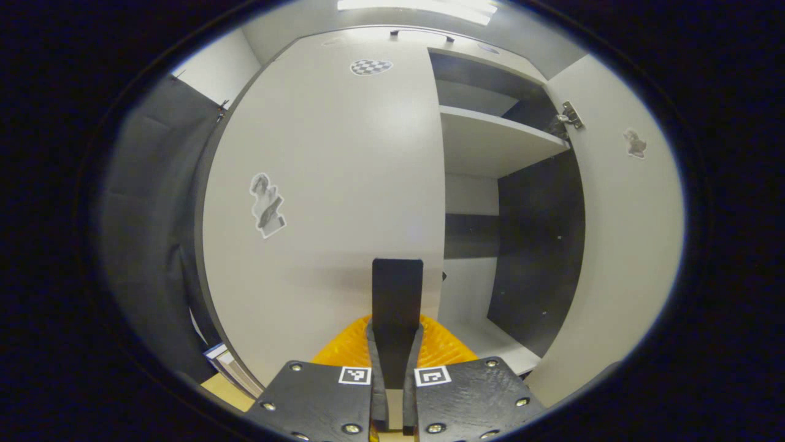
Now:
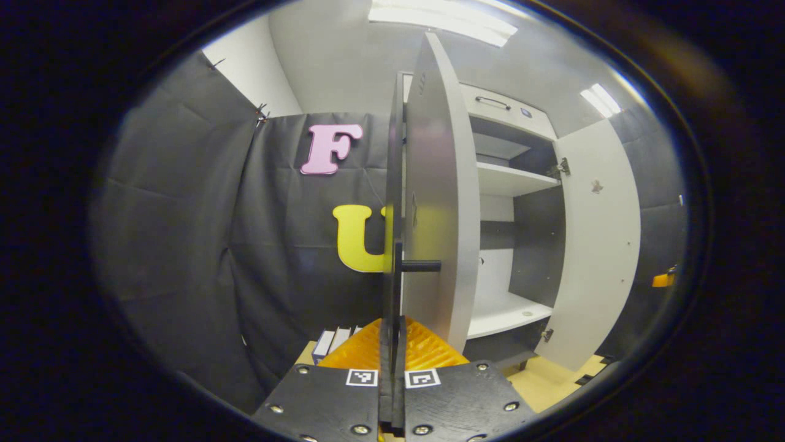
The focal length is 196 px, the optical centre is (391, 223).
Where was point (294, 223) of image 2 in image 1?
hidden
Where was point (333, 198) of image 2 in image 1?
hidden
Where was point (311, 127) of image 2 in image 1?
hidden
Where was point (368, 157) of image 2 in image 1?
hidden
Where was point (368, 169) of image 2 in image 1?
hidden
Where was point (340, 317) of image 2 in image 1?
hidden
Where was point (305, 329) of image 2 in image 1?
hidden
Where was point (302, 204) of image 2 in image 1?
hidden
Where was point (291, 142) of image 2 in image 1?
hidden
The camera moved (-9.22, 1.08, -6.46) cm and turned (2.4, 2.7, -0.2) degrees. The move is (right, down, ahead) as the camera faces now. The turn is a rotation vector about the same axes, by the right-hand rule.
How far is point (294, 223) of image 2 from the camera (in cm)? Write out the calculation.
Same point in image 1: hidden, so can't triangulate
Depth by eye ≈ 68.0 cm
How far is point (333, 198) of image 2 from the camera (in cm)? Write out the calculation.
Same point in image 1: hidden, so can't triangulate
Depth by eye ≈ 72.4 cm
